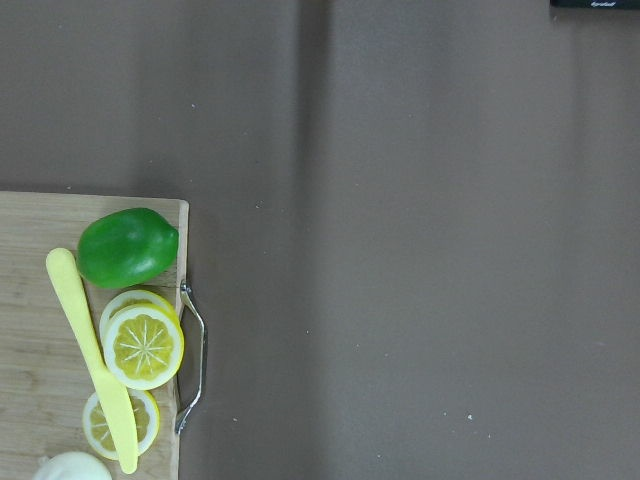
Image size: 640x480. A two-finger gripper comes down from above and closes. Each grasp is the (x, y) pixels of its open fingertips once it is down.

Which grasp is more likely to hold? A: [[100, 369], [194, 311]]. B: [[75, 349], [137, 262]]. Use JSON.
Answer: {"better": "A", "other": "slips"}

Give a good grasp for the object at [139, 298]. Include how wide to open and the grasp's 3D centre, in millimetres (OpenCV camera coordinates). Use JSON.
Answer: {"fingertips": [[101, 361], [187, 308]], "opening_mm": 77, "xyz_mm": [-129, 71, 337]}

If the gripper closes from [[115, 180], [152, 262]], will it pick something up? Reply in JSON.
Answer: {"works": false, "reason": "finger_hits_object"}

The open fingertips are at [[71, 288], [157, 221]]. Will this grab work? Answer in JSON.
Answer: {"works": false, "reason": "finger_hits_object"}

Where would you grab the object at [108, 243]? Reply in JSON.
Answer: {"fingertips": [[124, 199], [151, 296]]}

